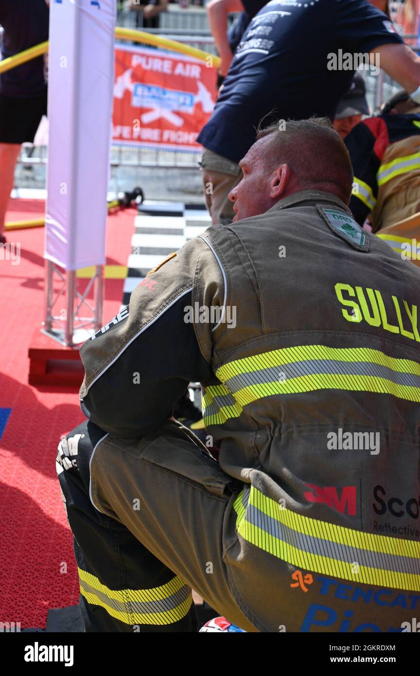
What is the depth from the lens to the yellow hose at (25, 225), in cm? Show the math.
Edges: (5, 227), (44, 223)
Actual size across the view: about 29.5 cm
Size in pixels = sqrt((44 - 5)^2 + (227 - 223)^2) = 39 px
Focal length: about 780 px
Depth = focal length * actual size / size in pixels = 780 * 29.5 / 39 = 590.0 cm
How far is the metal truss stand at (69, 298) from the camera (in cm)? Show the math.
Edges: (72, 270), (72, 347)
Actual size across the view: about 32.5 cm
Size in pixels = 347 - 270 = 77 px
Depth = focal length * actual size / size in pixels = 780 * 32.5 / 77 = 329.2 cm
